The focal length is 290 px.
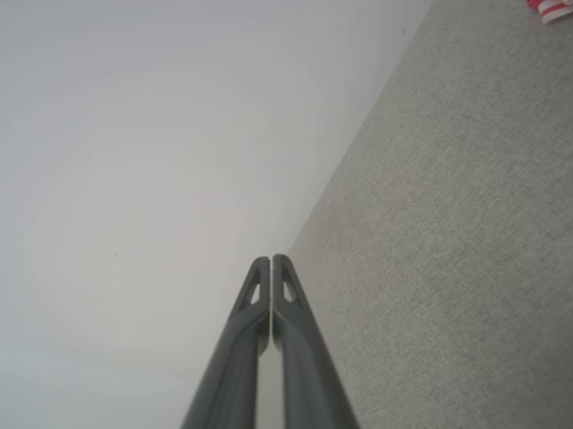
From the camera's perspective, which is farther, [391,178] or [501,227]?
[391,178]

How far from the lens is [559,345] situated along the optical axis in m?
0.130

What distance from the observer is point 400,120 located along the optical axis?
0.298m

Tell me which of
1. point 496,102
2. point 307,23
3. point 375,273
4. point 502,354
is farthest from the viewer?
point 307,23

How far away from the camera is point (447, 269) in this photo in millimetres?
191

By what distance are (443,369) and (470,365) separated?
0.056 ft

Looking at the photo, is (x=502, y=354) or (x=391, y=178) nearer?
(x=502, y=354)

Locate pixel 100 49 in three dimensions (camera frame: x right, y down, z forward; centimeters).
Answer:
(-26.7, -23.9, 39.6)

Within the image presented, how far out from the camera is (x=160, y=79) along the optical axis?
435mm

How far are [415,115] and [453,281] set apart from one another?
160mm

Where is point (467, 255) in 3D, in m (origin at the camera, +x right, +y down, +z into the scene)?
(0.107, 0.024, 0.182)

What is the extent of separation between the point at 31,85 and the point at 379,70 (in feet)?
1.850

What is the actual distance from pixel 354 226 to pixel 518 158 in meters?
0.157

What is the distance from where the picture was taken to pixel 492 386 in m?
0.149

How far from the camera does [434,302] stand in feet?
0.631

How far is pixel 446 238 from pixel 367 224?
91mm

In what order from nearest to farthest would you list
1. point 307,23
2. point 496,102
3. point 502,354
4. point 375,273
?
point 502,354, point 496,102, point 375,273, point 307,23

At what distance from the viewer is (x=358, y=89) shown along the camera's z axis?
539 millimetres

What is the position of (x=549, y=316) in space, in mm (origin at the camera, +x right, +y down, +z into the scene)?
(119, 46, 137)

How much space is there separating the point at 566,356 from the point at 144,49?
0.529m

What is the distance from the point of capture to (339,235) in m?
0.333

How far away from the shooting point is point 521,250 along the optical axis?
0.155m

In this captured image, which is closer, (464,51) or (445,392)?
(445,392)
